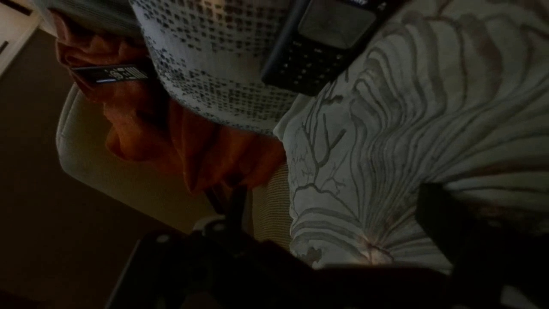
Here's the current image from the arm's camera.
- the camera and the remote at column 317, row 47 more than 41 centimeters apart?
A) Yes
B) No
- B
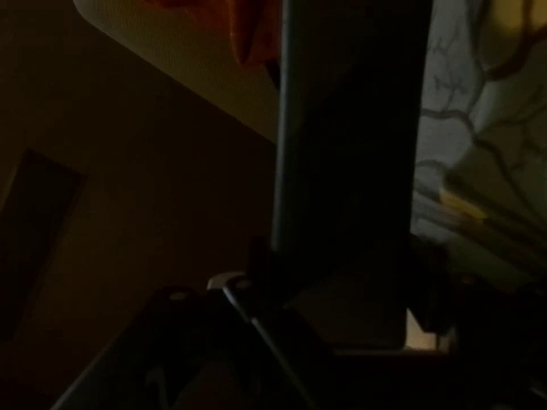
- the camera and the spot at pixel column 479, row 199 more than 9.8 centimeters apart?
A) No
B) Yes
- B
